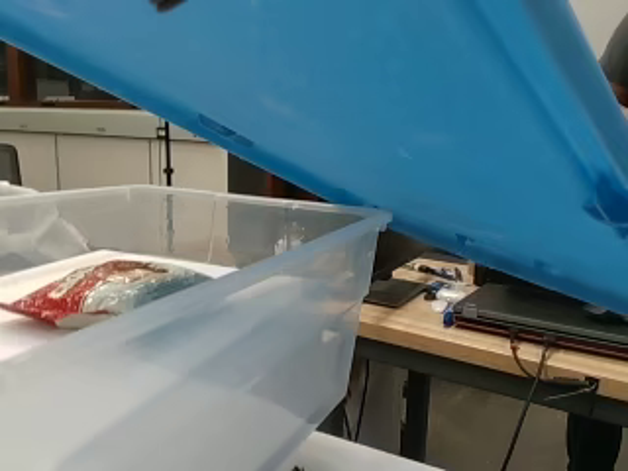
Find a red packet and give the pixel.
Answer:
(97, 285)

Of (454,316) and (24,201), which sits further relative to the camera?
(454,316)

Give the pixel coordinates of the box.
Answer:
[197,332]

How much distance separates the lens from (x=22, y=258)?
0.49 metres

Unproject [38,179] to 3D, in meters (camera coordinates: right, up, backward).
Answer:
(-2.127, 0.429, -4.588)

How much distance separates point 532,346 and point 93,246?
71.1 cm

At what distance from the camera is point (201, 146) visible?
12.948ft

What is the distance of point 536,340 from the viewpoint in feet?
3.23

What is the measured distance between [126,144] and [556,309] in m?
3.67

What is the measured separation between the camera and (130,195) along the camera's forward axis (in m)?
0.60

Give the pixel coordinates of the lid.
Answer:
(393, 108)

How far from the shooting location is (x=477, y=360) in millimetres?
957

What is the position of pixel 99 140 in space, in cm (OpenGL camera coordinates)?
(-155.8, 68.3, -429.1)

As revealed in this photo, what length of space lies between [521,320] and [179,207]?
656mm

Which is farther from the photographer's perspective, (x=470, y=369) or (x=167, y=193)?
(x=470, y=369)

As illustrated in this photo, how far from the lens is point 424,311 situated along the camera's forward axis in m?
1.15

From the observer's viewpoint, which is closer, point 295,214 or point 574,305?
point 295,214

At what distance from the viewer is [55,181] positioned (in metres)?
4.52

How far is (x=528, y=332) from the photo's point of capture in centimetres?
99.2

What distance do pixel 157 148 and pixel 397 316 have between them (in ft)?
10.87
